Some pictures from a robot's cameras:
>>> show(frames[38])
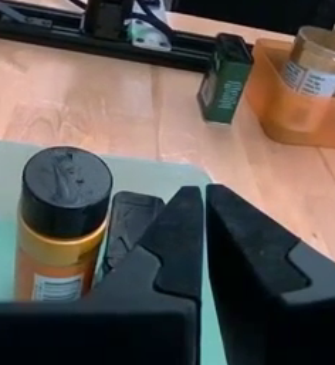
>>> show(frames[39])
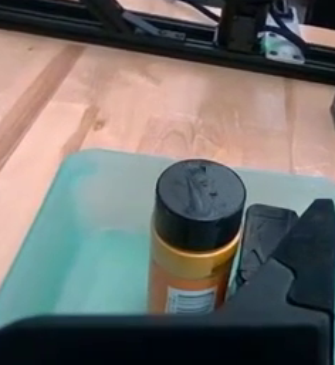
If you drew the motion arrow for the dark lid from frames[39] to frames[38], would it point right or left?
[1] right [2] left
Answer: [2] left
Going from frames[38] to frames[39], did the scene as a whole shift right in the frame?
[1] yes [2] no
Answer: [1] yes
